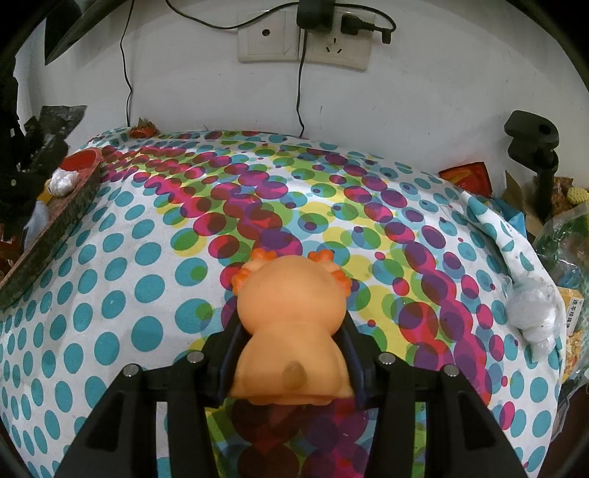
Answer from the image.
- Tell me by how much the spot at pixel [179, 208] is farther from the camera than the spot at pixel [145, 248]. Tell me briefly.
- 1.2 in behind.
- How much distance separates the camera from the spot at pixel [481, 296]? Tell me briefly.
- I'd estimate 5.4 in.
- Work out how far the spot at pixel [369, 311] is from the spot at pixel [212, 186]. Tell me briefly.
- Roughly 7.1 in.
- Camera distance of the spot at pixel [259, 431]? Tell me briefly.
- About 3.4 in from the camera.
